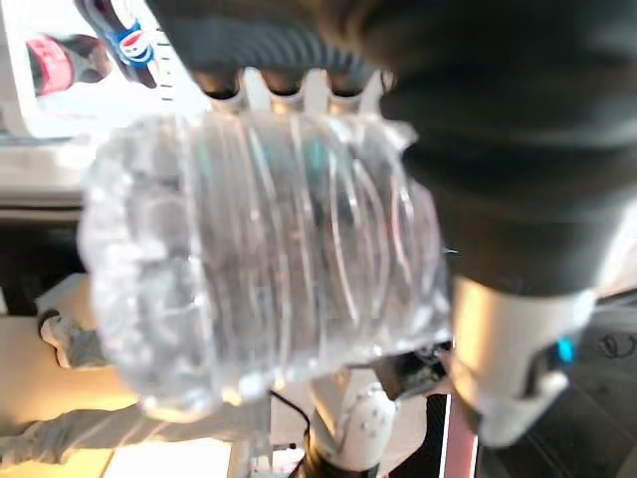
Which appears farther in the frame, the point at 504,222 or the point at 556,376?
the point at 556,376

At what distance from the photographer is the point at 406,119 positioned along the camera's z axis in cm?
6.2

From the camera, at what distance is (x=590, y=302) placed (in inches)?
2.37

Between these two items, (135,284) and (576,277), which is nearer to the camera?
(576,277)

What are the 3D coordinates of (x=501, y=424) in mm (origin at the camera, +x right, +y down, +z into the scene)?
(60, 58, 107)

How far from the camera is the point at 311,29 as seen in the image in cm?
6.7

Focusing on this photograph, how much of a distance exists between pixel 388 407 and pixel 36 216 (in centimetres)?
29.8

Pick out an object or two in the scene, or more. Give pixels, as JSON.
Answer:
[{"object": "ribbed bottle", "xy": [270, 269]}]

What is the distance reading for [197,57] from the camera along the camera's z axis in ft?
0.265

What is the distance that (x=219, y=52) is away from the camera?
0.259 ft

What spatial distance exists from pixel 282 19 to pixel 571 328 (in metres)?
0.089

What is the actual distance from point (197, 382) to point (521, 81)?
9.2 centimetres

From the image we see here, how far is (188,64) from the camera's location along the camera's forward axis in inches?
3.29

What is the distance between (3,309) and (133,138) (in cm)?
8.3

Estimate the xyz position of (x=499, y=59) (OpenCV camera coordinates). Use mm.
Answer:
(25, -28, 45)

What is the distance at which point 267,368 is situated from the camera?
0.084 metres

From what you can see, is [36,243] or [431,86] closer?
[431,86]

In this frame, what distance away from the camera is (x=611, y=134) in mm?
46
